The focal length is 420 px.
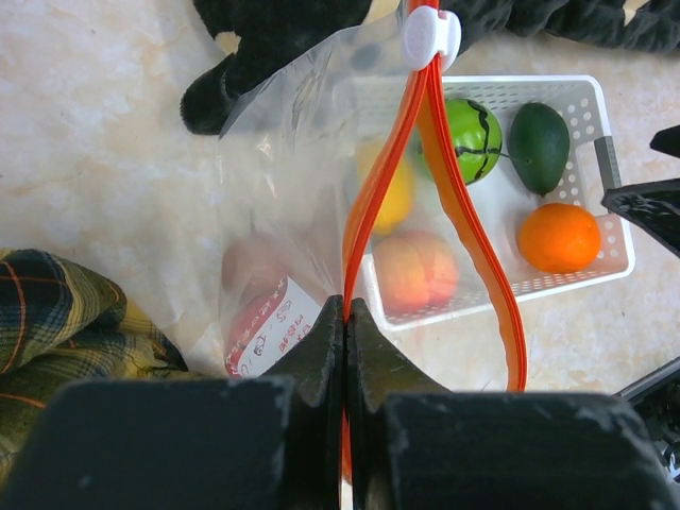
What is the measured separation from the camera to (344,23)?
11.79 inches

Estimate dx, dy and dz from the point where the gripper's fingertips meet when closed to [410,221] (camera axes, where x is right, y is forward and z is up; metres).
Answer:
(0.065, 0.274, 0.054)

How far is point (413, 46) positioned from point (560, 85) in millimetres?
425

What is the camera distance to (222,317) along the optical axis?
0.365 m

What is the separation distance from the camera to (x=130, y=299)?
0.345 meters

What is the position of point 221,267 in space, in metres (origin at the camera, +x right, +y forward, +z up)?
(-0.111, 0.371, -0.010)

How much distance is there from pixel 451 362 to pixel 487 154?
8.44 inches

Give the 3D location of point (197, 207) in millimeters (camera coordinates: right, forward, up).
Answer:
(-132, 369, 43)

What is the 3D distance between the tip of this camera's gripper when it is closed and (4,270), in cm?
17.0

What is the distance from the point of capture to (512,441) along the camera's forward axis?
3.1 centimetres

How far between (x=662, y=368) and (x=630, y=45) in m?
0.407

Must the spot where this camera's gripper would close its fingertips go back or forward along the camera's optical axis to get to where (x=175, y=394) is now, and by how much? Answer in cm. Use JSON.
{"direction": "back", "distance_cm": 11.6}

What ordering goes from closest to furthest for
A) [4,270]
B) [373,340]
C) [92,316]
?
[373,340] → [4,270] → [92,316]

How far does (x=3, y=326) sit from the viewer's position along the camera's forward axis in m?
0.181

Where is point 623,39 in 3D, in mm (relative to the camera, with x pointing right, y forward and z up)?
(322, 475, 250)

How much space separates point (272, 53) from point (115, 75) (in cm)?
16.2

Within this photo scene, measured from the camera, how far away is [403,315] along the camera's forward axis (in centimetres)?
34.8

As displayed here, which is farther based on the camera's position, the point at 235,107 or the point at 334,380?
the point at 235,107

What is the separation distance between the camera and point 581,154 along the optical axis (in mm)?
449

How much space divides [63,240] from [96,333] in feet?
0.372

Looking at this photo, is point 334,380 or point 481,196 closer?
point 334,380

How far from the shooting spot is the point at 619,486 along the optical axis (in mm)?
29

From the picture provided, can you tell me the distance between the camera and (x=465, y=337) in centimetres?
44.5

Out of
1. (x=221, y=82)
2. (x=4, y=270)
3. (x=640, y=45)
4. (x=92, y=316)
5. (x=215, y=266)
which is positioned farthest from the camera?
(x=640, y=45)

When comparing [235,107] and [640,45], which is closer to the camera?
[235,107]

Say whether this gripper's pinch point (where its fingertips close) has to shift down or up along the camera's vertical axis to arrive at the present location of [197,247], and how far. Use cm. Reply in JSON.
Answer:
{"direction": "up", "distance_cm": 2.7}
